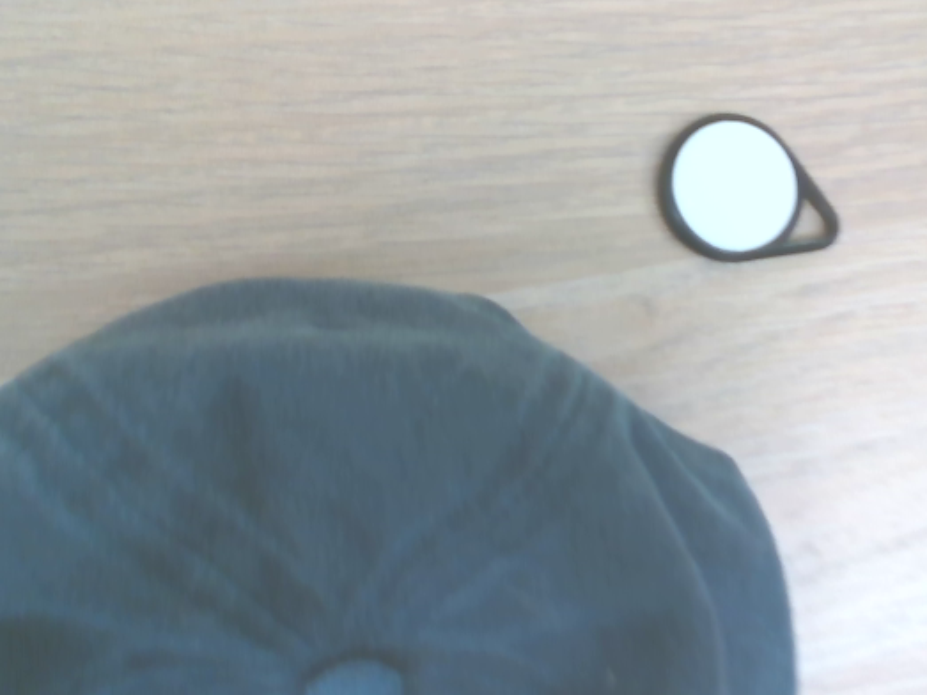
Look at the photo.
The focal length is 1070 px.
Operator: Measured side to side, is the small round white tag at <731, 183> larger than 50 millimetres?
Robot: No.
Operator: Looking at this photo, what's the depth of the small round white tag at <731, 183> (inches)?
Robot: Roughly 10 inches.
